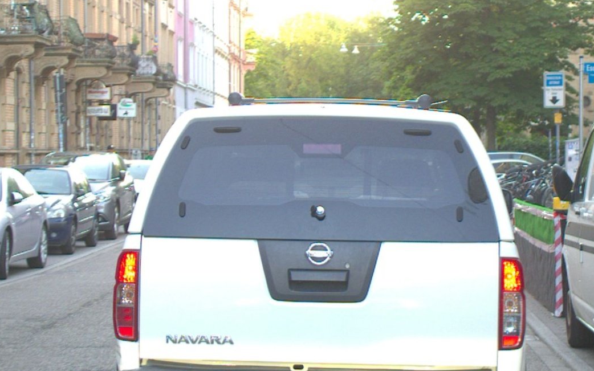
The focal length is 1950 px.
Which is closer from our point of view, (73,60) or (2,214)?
(2,214)

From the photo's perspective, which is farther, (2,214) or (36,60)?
(36,60)

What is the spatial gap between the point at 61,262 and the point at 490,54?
123ft

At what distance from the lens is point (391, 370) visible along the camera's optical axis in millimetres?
7881

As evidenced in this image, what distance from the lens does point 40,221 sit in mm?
26138

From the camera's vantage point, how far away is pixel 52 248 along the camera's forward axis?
27.2 m

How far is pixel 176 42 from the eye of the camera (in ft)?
252

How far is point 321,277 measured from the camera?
788cm

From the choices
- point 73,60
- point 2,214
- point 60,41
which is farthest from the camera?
point 73,60

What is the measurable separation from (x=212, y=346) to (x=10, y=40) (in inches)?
1637

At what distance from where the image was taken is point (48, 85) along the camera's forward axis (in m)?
54.0

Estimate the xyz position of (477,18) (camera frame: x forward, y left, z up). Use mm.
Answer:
(60332, -5548, 5113)

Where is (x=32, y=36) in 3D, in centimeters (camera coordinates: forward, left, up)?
(4882, 664, 371)

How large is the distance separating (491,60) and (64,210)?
35.1m

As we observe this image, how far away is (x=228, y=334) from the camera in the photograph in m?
7.88

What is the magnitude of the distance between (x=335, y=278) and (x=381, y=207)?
1.54 m

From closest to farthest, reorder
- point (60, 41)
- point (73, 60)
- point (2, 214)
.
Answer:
point (2, 214) < point (60, 41) < point (73, 60)

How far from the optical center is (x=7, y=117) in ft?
158

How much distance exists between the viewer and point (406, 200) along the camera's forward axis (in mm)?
9349

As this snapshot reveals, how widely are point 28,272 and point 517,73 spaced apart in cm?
3581

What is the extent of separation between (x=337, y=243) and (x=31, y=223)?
1801 centimetres

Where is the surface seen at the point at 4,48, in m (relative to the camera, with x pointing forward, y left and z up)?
(48.04, 7.21, 3.36)
